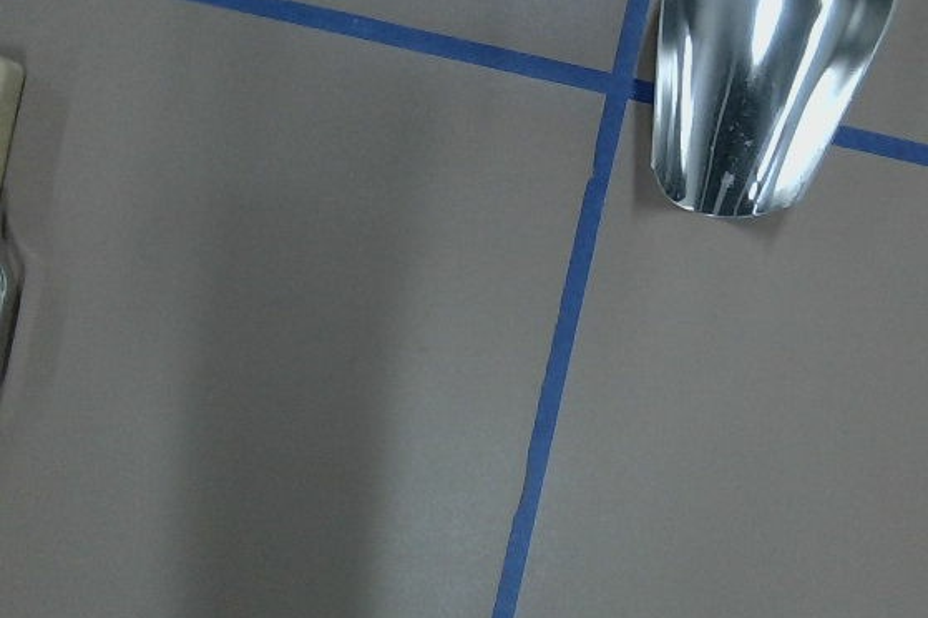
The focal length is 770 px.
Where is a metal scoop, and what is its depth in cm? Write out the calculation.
Location: (772, 40)
Edges: (660, 13), (869, 66)
Span in pixels = sqrt((869 - 660)**2 + (66 - 13)**2) = 216 px
Physical span ~ 9.2 cm
Depth = focal length * physical span / span in pixels = 770 * 9.2 / 216 = 32.8 cm
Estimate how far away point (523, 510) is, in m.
0.359
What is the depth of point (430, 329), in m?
0.353
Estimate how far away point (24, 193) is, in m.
0.340
